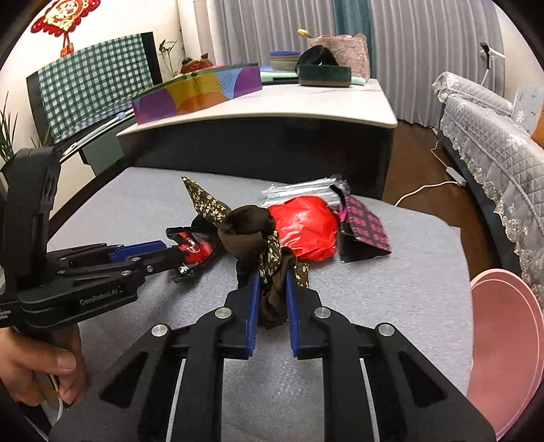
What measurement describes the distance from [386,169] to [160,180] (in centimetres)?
37.3

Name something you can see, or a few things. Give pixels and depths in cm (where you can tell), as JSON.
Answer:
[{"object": "wrapper", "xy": [195, 250], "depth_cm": 18.7}, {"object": "pink round container", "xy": [503, 340]}, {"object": "quilted grey sofa", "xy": [492, 135]}, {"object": "clear plastic pack", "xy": [299, 190]}, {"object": "red plastic bag", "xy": [306, 231], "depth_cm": 17.9}]

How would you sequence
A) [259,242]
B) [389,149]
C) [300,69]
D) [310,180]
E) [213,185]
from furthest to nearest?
1. [300,69]
2. [213,185]
3. [310,180]
4. [389,149]
5. [259,242]

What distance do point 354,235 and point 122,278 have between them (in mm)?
164

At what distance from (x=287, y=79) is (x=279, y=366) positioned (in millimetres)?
689

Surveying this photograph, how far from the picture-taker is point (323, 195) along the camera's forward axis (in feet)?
0.687

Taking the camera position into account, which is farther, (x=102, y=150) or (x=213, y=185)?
(x=102, y=150)

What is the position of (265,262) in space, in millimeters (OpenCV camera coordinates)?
(-3, 21, 114)

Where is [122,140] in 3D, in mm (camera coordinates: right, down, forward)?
(-377, -209, 396)

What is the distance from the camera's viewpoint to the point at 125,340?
0.450 feet

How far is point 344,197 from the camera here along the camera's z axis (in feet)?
0.596

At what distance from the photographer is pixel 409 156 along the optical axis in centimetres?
98.1

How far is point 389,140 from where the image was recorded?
185 mm

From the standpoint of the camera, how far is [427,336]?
0.112 m

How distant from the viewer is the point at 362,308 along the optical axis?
0.476 ft

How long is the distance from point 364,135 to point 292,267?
0.166 metres

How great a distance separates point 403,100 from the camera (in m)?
1.399

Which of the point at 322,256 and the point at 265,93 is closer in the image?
the point at 322,256
